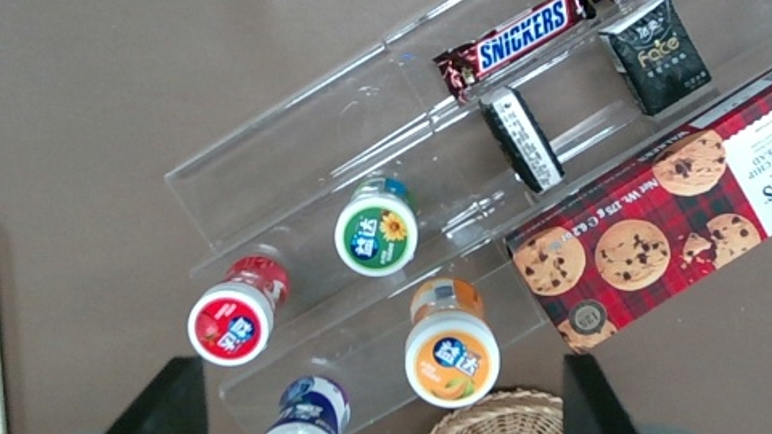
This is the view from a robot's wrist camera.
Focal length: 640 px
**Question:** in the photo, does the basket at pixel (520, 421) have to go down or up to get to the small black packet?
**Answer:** Up

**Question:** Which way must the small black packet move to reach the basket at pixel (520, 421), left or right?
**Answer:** Left

